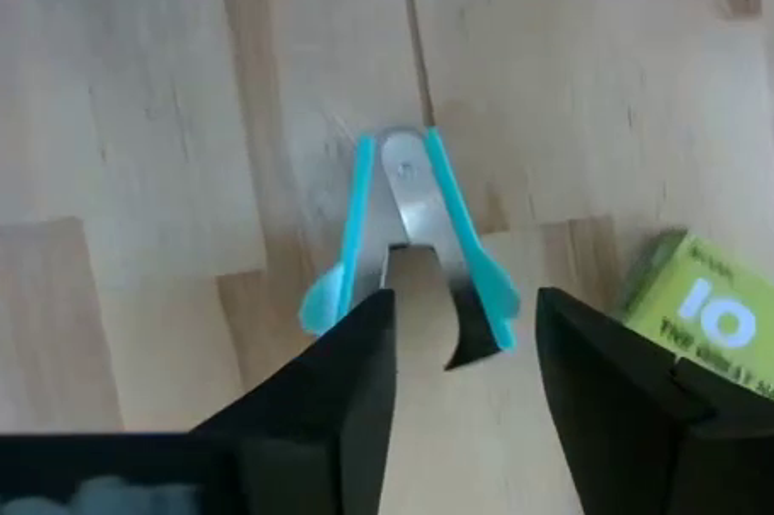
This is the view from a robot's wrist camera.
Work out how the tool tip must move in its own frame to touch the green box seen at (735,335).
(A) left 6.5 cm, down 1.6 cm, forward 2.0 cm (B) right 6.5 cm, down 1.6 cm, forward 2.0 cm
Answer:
(B)
